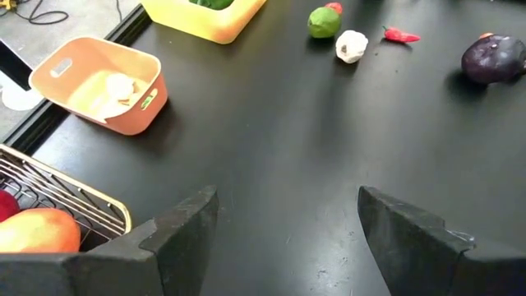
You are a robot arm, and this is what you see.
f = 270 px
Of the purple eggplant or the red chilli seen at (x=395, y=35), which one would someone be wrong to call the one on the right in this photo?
the red chilli
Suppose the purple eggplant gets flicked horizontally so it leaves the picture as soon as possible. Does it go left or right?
right
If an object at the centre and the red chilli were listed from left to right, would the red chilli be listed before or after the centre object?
after
